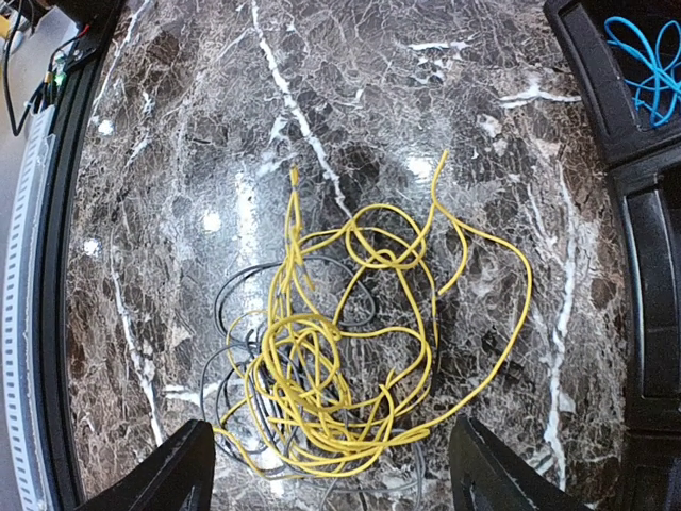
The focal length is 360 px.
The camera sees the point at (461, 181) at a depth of 18.5cm.
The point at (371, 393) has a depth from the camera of 17.3cm.
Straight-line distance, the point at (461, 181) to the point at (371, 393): 12.0cm.
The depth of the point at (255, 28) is 25.3cm.
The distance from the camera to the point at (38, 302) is 25.4cm.
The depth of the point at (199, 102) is 24.8cm.
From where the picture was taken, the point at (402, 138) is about 19.9cm away.
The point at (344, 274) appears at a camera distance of 19.1cm.
